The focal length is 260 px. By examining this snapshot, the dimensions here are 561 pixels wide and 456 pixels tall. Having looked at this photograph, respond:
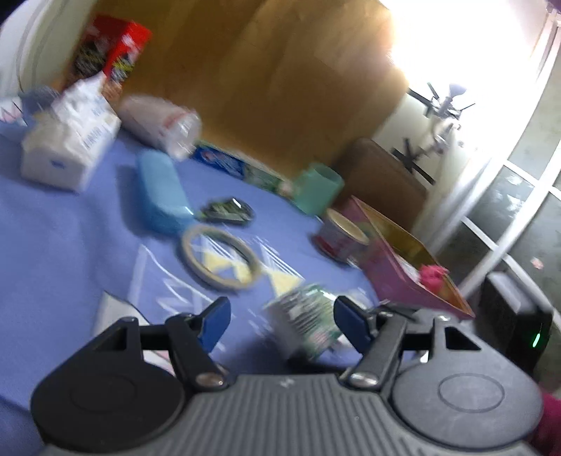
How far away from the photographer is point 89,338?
125 millimetres

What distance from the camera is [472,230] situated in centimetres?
74.3

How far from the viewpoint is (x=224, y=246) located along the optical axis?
0.978 ft

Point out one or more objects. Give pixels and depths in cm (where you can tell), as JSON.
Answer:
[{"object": "teal cup", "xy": [317, 189], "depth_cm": 56.2}, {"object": "blue case", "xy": [161, 189], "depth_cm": 25.3}, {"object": "plastic bottle", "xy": [165, 123], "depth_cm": 35.5}, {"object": "can", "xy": [342, 235], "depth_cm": 43.4}, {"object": "tape ring", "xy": [221, 260]}, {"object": "pink box", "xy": [403, 267]}]

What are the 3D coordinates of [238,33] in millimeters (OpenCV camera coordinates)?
(-98, -425, 404)

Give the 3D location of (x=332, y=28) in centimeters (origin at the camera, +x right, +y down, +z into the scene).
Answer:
(10.0, -46.5, 42.8)

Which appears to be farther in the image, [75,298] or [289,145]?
[289,145]

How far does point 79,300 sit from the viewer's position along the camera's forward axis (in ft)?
0.453

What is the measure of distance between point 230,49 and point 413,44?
457mm

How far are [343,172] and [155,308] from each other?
578 millimetres

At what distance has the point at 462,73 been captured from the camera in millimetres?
535

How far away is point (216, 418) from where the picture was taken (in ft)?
0.146

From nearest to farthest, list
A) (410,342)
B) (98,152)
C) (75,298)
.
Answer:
1. (410,342)
2. (75,298)
3. (98,152)

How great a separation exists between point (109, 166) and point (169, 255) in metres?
0.169

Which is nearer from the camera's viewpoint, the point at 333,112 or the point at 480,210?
the point at 333,112

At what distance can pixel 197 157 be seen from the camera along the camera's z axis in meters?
0.465

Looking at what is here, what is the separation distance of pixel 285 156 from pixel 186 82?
0.967 feet

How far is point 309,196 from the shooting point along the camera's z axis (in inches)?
22.60
